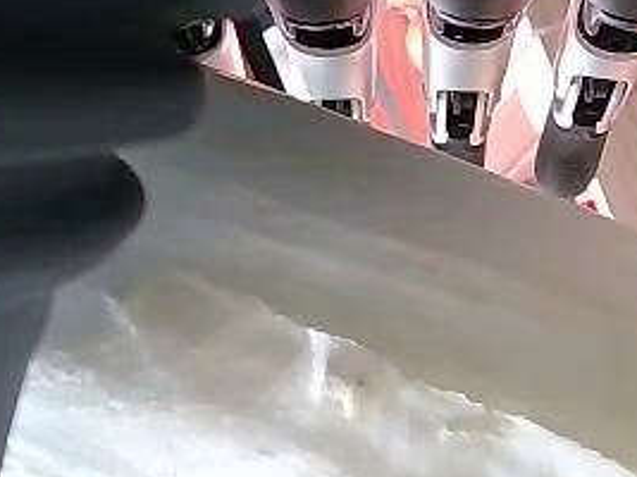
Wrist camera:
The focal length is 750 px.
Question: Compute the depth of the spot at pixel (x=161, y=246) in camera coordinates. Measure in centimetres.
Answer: 9.4 cm, roughly.

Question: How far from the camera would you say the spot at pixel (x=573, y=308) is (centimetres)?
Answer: The camera is 9.5 cm from the spot at pixel (x=573, y=308).

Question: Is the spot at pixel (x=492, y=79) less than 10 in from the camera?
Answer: Yes

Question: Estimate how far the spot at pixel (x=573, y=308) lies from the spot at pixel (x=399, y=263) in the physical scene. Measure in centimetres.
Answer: The distance is about 2.3 cm.

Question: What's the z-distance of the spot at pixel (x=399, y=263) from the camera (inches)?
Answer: 3.7 in from the camera.

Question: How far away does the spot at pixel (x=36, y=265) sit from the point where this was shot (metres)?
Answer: 0.065 m.

